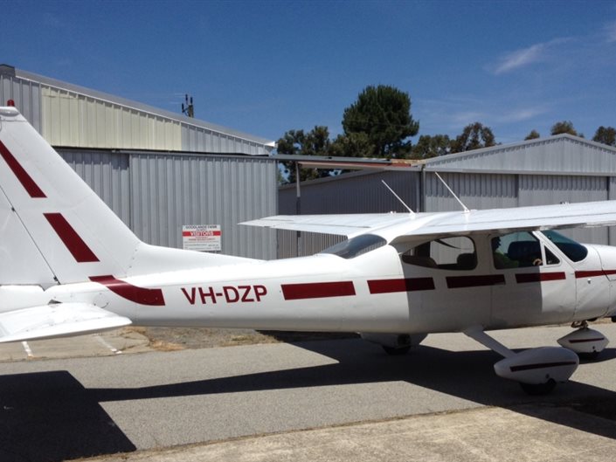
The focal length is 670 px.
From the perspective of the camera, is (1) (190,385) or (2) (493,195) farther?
(2) (493,195)

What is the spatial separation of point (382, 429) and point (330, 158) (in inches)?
463

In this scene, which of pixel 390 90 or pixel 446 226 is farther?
pixel 390 90

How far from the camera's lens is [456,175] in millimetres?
19994

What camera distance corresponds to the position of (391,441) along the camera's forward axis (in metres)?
5.78

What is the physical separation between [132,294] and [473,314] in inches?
159

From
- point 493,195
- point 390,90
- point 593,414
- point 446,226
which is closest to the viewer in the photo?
point 593,414

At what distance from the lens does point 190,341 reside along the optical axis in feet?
37.0

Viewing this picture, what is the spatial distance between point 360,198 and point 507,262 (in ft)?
46.1

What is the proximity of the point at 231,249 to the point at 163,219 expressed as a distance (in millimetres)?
1887

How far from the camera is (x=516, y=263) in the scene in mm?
8345

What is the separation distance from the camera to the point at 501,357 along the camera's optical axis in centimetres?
963

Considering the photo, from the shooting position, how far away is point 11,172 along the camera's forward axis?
258 inches

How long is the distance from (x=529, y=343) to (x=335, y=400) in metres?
4.79

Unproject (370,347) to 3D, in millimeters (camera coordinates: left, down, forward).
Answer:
(-999, 1843, 10560)

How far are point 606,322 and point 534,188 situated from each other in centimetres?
898

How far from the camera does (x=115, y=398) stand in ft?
24.1

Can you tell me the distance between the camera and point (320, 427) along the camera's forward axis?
625 cm

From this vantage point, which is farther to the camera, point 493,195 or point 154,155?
point 493,195

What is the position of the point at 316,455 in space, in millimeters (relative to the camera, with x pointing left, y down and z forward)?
(-72, 1831, 5447)

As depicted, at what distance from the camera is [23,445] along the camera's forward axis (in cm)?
577

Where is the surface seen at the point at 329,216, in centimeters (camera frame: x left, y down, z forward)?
(-41, -28, 1237)

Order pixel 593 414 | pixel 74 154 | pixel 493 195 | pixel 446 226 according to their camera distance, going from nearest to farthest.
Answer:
1. pixel 593 414
2. pixel 446 226
3. pixel 74 154
4. pixel 493 195
